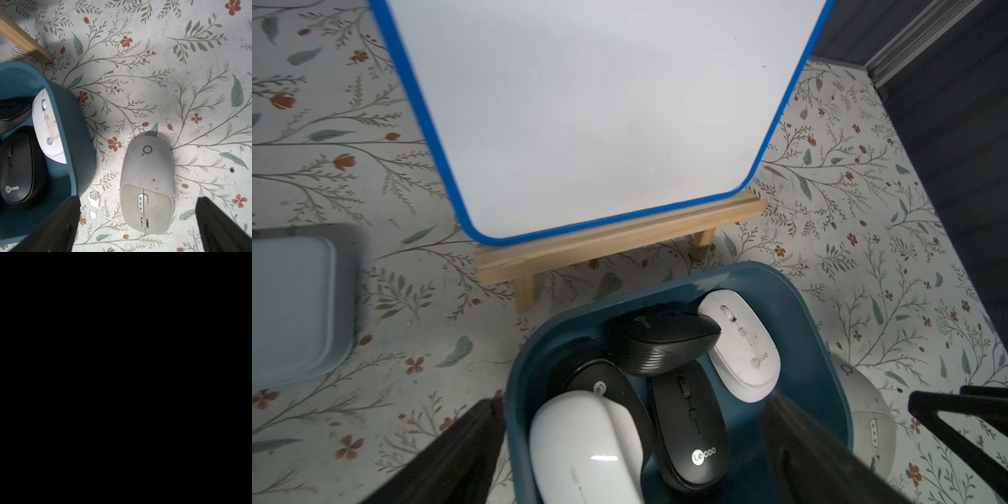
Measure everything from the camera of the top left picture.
- How far should the end effector advance along its axis to be level with the grey mouse seen at (147, 187)?
1. 0.9 in
2. 2.8 in
3. 1.6 in
- 3.
- distance left right from fingers to the grey mouse seen at (147, 187), in inches?
- Right by 0.3 in
